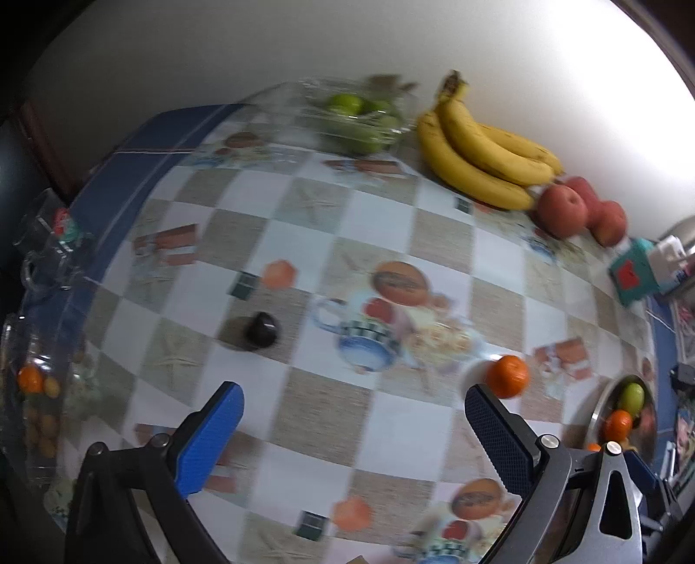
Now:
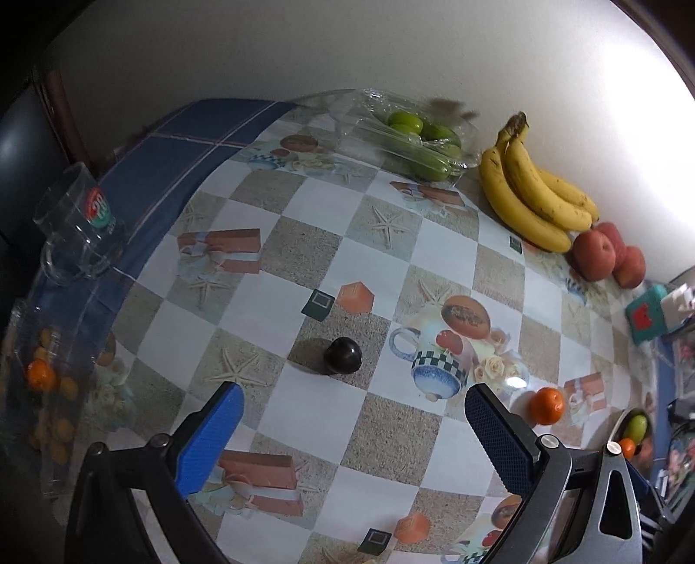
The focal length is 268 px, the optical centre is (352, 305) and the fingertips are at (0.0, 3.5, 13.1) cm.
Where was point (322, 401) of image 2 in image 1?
[247, 377]
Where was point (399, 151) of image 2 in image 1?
[333, 131]
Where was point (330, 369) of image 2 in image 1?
[250, 345]
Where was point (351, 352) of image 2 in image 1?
[265, 326]
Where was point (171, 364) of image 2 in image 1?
[126, 354]
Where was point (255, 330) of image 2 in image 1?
[190, 315]
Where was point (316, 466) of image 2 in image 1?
[245, 442]
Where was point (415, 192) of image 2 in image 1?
[348, 167]
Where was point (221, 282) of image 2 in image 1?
[165, 275]
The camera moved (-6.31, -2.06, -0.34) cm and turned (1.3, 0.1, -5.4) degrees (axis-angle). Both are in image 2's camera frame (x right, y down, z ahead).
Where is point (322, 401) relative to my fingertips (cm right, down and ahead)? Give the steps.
Match in image 1: (247, 377)
Lens distortion: too large to triangulate
Depth by eye ≈ 19.0 cm
Right of the camera ≈ -2.2 cm
Down from the camera ≈ 7.2 cm
From the fingertips = (right, down, depth) − fingertips = (-2.2, 7.2, 19.0) − (0.0, 3.5, 13.1) = (-2.2, 3.7, 5.9) cm
Between the fingers? no
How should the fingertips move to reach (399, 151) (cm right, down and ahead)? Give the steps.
Match in image 1: (333, 131)
Lens distortion: too large to triangulate
Depth by eye ≈ 27.6 cm
Right of the camera ≈ 5.6 cm
Down from the camera ≈ -18.3 cm
From the fingertips = (right, down, depth) − fingertips = (5.6, -18.3, 27.6) − (0.0, 3.5, 13.1) = (5.6, -21.8, 14.5) cm
Between the fingers? no
